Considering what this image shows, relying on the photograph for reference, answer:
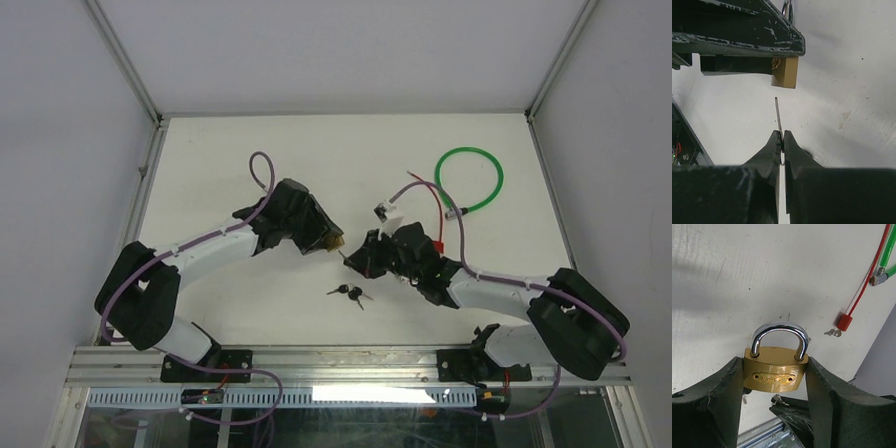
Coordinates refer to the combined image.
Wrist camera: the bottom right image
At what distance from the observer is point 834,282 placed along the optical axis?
299mm

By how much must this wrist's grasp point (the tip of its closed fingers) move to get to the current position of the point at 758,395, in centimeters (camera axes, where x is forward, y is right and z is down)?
(15.9, -3.8, 8.2)

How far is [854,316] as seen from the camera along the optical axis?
1.378 ft

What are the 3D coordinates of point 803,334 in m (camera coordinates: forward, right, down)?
(0.122, 0.013, -0.001)

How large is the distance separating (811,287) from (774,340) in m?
0.09

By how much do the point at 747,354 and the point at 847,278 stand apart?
0.26 metres

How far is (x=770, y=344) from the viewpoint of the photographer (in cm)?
26.4

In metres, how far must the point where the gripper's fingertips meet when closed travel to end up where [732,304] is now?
0.08

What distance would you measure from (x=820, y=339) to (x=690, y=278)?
267 millimetres

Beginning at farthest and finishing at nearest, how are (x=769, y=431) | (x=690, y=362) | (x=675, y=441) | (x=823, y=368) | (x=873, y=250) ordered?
(x=769, y=431), (x=873, y=250), (x=690, y=362), (x=823, y=368), (x=675, y=441)

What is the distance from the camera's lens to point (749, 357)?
0.420 ft

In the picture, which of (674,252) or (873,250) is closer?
(674,252)

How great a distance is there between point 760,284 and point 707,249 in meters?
0.07

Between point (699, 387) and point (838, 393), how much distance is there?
6.1 cm

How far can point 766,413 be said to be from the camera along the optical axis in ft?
1.18

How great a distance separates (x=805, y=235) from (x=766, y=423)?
1.163 feet

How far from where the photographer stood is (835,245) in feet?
0.84

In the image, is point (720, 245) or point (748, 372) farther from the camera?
point (720, 245)

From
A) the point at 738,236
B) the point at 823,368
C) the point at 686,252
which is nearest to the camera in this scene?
the point at 823,368

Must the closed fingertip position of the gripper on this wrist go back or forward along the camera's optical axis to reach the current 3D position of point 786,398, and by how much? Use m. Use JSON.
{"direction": "forward", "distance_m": 0.040}

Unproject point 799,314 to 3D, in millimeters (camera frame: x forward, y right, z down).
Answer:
(277, 24, -33)

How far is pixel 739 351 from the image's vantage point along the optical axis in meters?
0.23

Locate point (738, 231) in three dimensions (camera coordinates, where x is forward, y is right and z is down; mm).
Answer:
(159, -40, -92)

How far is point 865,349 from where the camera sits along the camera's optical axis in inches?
24.23

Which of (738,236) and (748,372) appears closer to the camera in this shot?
(748,372)

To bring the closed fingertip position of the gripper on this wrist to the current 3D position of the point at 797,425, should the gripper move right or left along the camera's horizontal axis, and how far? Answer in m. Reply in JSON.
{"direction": "right", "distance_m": 0.022}

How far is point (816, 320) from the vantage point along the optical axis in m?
0.32
